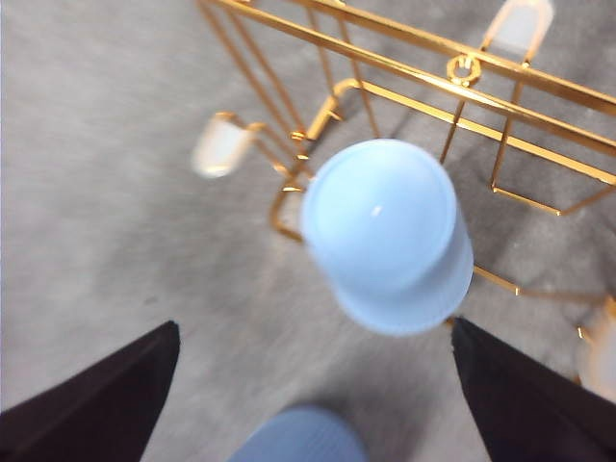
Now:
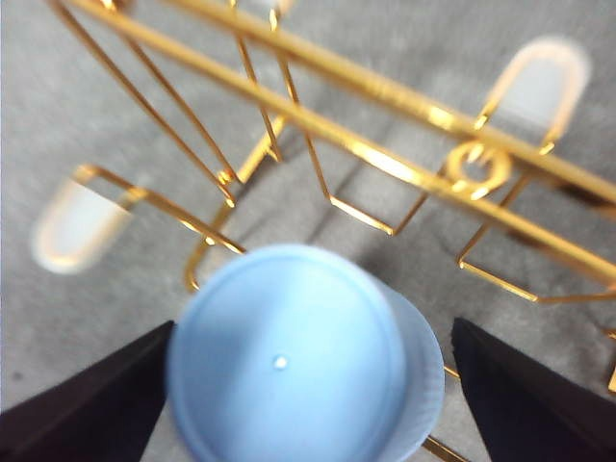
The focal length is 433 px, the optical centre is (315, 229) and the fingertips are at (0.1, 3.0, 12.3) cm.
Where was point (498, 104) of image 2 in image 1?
[491, 40]
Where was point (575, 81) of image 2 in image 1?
[543, 18]
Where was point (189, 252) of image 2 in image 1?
[272, 199]
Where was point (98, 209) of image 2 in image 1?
[234, 137]
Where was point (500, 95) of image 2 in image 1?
[493, 34]
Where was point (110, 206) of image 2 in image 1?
[241, 133]
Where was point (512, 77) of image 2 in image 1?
[501, 20]
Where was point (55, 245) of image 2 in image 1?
[211, 160]
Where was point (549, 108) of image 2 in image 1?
[525, 37]
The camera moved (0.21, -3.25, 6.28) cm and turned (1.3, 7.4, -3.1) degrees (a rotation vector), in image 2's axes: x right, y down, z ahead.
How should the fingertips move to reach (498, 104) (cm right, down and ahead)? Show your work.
In image 1: (491, 40)
Lens distortion: small
Without the rotation = (491, 40) rotated by (-1.3, -7.4, 3.1) degrees = (437, 67)
Parallax in x = 437 - 498 = -61 px
Pixels from centre = 437 - 315 = 122 px
Depth = (focal length * move right - pixels from centre * move ahead) / parallax = (433 * 0.21 - 122 * 6.28) / (-61) = (90.93 - 766.16) / (-61) = -675.23 / (-61) = 11.1 cm
Right of the camera = (x - centre x) * depth / focal length = (498 - 315) * 11.1 / 433 = 4.7 cm
Down from the camera = (y - centre y) * depth / focal length = (104 - 229) * 11.1 / 433 = -3.2 cm
Offset = (right, down, depth) - fingertips = (4.7, -3.2, 11.1) - (0.1, 3.0, 12.3) = (4.6, -6.2, -1.2) cm
Would closing now pinch that exact spot? no
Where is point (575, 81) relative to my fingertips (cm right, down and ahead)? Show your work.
In image 1: (543, 18)
Lens distortion: small
Without the rotation = (543, 18) rotated by (-1.3, -7.4, 3.1) degrees = (484, 52)
Parallax in x = 484 - 575 = -91 px
Pixels from centre = 484 - 315 = 169 px
Depth = (focal length * move right - pixels from centre * move ahead) / parallax = (433 * 0.21 - 169 * 6.28) / (-91) = (90.93 - 1061.32) / (-91) = -970.39 / (-91) = 10.7 cm
Right of the camera = (x - centre x) * depth / focal length = (575 - 315) * 10.7 / 433 = 6.4 cm
Down from the camera = (y - centre y) * depth / focal length = (81 - 229) * 10.7 / 433 = -3.7 cm
Offset = (right, down, depth) - fingertips = (6.4, -3.7, 10.7) - (0.1, 3.0, 12.3) = (6.3, -6.7, -1.6) cm
Would closing now pinch that exact spot? no
